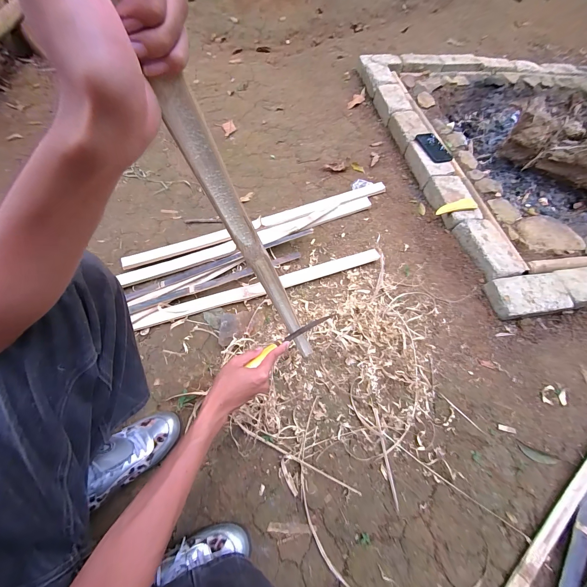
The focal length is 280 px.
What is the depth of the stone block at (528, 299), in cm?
76.1
